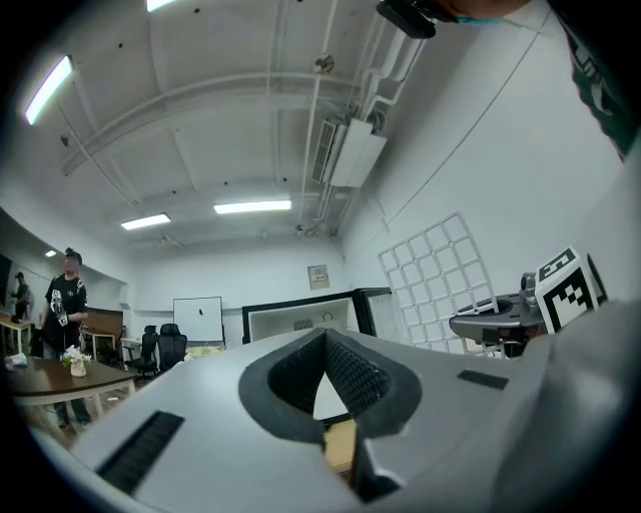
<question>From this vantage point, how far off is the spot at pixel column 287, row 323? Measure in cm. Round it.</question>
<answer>66cm.</answer>
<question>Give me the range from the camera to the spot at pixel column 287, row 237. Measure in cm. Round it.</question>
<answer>369cm.</answer>
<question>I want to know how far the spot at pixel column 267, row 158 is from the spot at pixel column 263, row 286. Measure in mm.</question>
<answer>2499mm.</answer>
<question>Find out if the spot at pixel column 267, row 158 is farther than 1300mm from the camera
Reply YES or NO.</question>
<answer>YES.</answer>
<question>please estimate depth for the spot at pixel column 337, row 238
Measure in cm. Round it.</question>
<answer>392cm.</answer>
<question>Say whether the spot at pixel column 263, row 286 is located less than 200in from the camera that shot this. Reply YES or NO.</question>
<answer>YES.</answer>
